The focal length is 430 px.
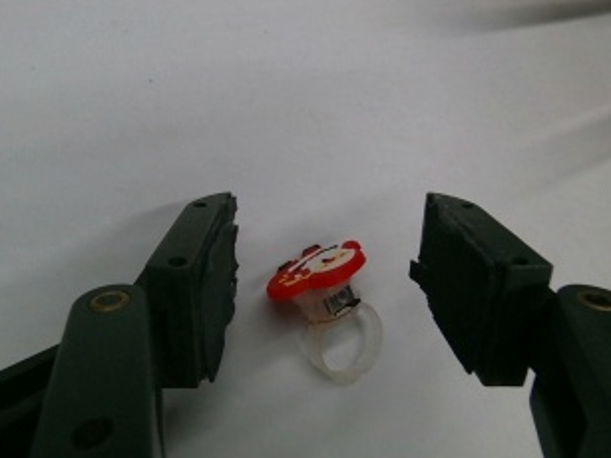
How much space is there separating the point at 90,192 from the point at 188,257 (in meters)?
0.05

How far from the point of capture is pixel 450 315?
0.07 metres

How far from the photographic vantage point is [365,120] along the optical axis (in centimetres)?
14.2

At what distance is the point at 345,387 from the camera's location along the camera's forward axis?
111 millimetres

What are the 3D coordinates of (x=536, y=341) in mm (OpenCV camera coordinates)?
(31, 15, 57)

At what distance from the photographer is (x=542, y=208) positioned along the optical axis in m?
0.16

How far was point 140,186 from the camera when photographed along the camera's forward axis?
10.7 centimetres

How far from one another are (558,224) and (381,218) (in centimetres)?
7.9

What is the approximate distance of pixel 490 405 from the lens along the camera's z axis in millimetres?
127

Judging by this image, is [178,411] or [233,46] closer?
[178,411]

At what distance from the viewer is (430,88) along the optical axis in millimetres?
159

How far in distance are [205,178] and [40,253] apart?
0.04 metres

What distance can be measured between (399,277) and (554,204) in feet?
0.27

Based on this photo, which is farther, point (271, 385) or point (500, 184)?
point (500, 184)

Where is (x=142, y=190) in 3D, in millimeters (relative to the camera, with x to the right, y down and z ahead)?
(-41, -10, 107)

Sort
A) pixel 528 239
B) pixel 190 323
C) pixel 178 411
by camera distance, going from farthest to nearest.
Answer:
pixel 528 239, pixel 178 411, pixel 190 323

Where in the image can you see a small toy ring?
(323, 281)

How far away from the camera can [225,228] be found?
8.8 cm
